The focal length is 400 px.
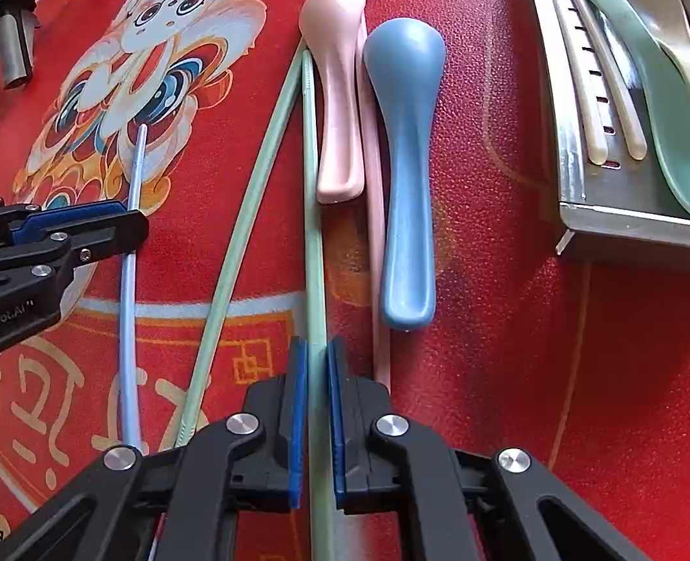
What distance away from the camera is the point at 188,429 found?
0.14 m

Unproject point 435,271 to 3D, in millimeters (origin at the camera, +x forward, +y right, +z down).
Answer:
(133, 31, -3)

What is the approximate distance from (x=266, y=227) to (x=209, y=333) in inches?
1.87

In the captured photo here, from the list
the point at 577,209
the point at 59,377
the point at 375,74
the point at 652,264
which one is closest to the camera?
the point at 577,209

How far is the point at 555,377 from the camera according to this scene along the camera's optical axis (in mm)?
112

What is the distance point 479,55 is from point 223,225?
137mm

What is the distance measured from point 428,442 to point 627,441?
0.274 feet

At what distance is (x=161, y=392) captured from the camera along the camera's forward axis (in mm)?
147

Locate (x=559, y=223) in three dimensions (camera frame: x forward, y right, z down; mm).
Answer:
(125, 76, -18)

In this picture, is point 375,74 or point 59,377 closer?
point 375,74

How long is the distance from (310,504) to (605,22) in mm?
245

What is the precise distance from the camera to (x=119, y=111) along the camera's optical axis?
0.694 feet

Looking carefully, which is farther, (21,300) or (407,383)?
(407,383)

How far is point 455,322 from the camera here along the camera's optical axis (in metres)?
0.13

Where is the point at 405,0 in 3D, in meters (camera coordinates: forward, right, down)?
(0.173, 0.036, -0.148)

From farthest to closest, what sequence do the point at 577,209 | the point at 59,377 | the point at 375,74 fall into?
the point at 59,377 > the point at 375,74 > the point at 577,209

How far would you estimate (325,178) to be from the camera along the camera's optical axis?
13.7cm

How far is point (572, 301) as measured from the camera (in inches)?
4.60

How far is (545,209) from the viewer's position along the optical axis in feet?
0.42

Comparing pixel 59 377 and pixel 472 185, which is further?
pixel 59 377

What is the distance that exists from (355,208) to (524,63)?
0.339ft

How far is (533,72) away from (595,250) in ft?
0.29

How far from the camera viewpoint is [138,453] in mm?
64
